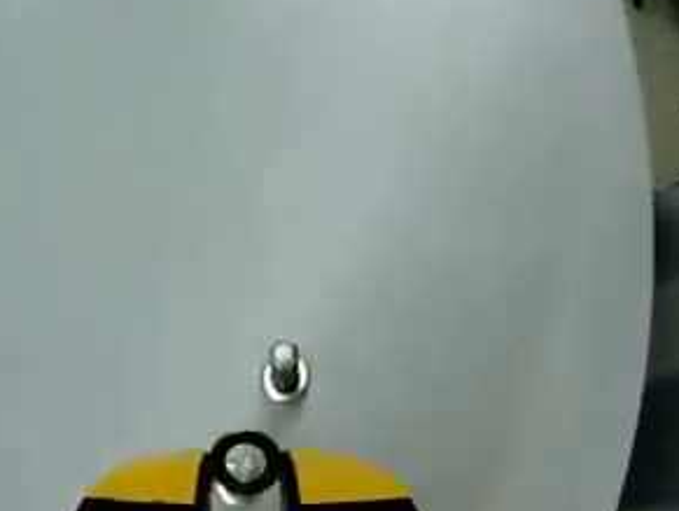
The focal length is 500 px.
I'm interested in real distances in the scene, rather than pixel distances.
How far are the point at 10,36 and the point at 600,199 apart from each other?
0.403 m

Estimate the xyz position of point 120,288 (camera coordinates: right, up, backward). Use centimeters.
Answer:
(-10.0, -1.6, -21.2)

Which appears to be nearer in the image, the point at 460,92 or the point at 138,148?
the point at 138,148

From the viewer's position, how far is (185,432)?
0.191 m

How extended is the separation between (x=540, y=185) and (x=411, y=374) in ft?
0.400

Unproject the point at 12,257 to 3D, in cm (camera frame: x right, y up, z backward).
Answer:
(-16.5, -0.3, -21.3)

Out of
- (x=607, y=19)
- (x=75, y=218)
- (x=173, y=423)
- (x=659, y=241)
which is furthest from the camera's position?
(x=607, y=19)

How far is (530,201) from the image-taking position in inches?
9.62

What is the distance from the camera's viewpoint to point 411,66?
27.4cm

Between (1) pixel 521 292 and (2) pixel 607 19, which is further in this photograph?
(2) pixel 607 19

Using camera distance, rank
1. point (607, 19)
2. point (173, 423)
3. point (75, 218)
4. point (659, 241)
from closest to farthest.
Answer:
point (173, 423) < point (75, 218) < point (659, 241) < point (607, 19)

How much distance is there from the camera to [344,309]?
217 mm

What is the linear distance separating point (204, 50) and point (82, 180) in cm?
10.8

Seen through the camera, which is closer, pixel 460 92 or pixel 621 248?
pixel 621 248

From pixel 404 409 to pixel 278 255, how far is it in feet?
0.292

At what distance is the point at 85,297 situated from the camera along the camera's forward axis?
0.209 metres

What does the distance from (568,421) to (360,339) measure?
0.352 feet

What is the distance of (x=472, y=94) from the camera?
10.60 inches

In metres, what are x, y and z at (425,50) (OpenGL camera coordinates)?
(0.057, 0.122, -0.281)

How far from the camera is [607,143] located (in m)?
0.264

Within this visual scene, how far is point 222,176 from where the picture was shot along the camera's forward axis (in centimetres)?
23.8

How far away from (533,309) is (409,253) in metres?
0.066

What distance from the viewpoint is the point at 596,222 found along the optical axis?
242mm
